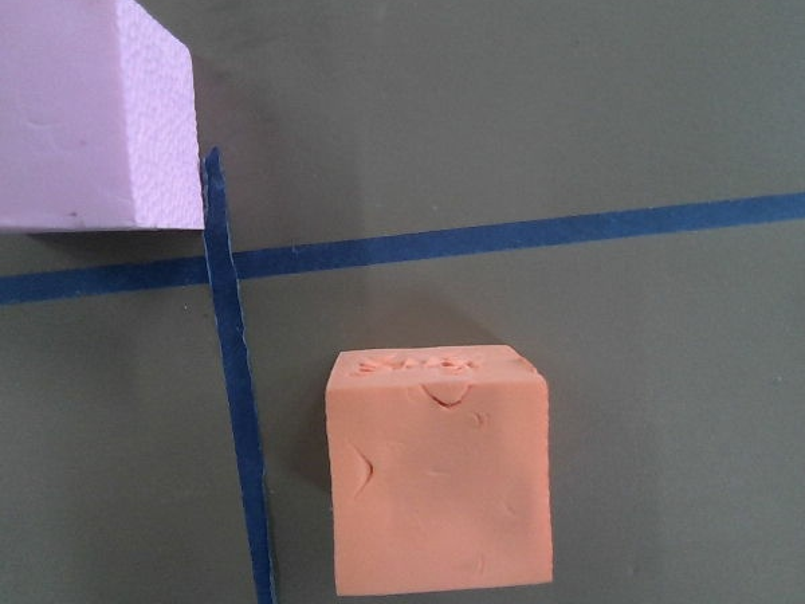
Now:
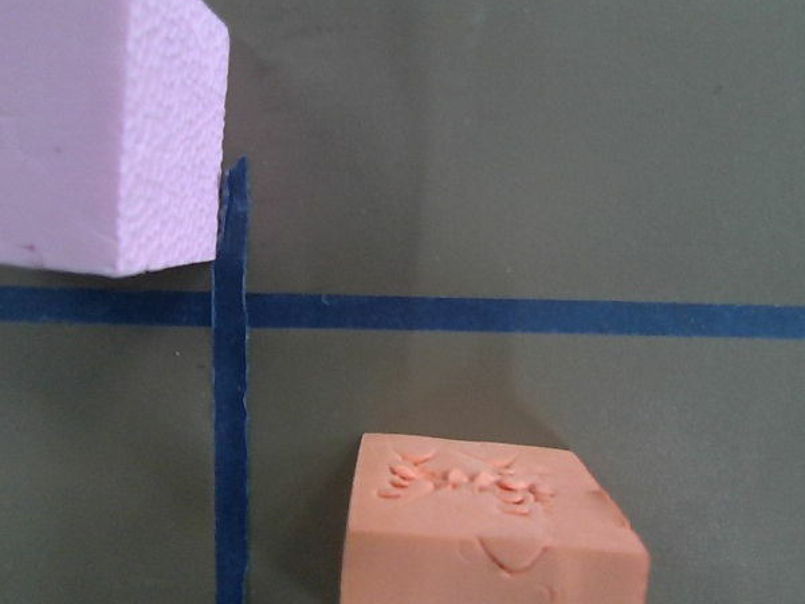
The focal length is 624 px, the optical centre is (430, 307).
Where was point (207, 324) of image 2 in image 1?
[205, 281]
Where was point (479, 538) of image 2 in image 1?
[422, 385]
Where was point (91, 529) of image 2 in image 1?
[136, 458]
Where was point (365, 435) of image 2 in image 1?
[341, 352]
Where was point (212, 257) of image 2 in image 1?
[202, 226]
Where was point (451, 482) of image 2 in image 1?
[406, 365]
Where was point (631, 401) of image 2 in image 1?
[548, 299]
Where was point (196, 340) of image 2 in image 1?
[198, 295]
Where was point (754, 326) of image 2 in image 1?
[636, 226]
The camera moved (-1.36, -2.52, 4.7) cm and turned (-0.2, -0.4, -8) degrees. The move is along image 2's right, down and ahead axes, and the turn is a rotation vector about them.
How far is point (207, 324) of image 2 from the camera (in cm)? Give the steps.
Match in image 1: (205, 281)
Lens distortion: small
Without the rotation = (205, 281) rotated by (0.2, 0.4, 8) degrees = (216, 248)
Parallax in y = 248 − 324 = -76 px
Pixels from centre = 248 − 307 = -59 px
Depth = (focal length × move down − pixels from centre × move ahead) ÷ parallax = (624 × (-2.52) − (-59) × 4.7) ÷ (-76) = (-1572.48 − (-277.3)) ÷ (-76) = -1295.18 ÷ (-76) = 17.0 cm
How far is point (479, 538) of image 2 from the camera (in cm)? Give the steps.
Match in image 1: (422, 385)
Lens distortion: small
Without the rotation = (422, 385) rotated by (0.2, 0.4, 8) degrees = (416, 381)
Parallax in y = 381 − 538 = -157 px
Pixels from centre = 381 − 307 = 74 px
Depth = (focal length × move down − pixels from centre × move ahead) ÷ parallax = (624 × (-2.52) − 74 × 4.7) ÷ (-157) = (-1572.48 − 347.8) ÷ (-157) = -1920.28 ÷ (-157) = 12.2 cm
